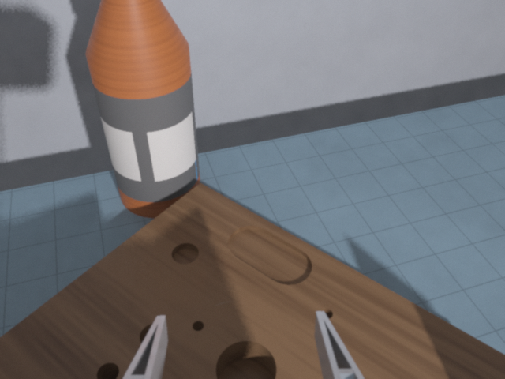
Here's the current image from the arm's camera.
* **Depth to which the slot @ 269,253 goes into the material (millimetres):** 3
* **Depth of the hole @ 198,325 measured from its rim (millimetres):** 7
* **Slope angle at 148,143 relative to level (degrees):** 90
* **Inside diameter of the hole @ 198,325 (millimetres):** 5
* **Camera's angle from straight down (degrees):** 47
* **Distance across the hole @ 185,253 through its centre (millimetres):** 15
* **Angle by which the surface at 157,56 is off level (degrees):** 64
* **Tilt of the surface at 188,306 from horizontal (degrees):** 0
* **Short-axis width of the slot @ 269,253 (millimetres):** 26
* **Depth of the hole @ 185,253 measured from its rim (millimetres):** 5
